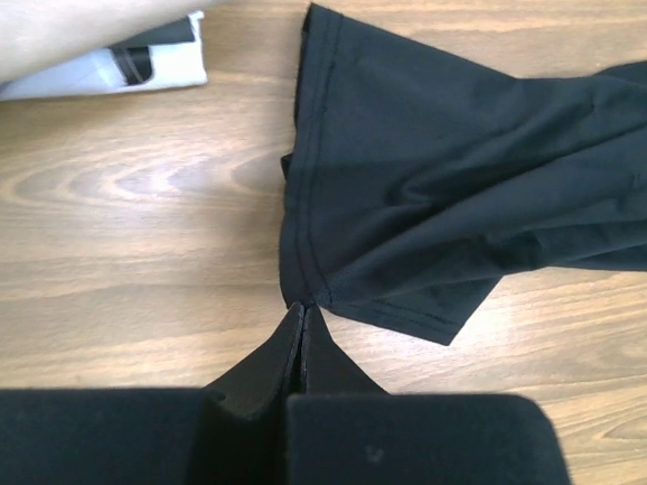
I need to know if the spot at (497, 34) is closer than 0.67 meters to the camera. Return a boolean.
True
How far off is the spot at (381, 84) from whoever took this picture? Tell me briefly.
The camera is 0.254 meters from the spot at (381, 84).
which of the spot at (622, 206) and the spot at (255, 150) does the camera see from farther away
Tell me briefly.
That's the spot at (622, 206).
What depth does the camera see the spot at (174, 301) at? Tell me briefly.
It's 0.251 meters away.
